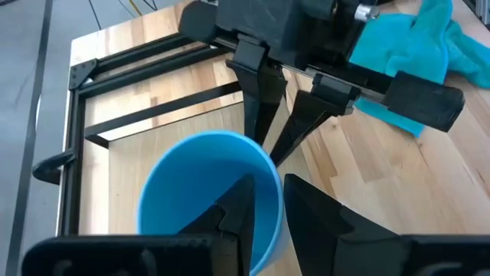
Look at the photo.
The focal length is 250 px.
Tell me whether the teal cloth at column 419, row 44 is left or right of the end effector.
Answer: right
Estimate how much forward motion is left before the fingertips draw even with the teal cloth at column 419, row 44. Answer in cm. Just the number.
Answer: 30
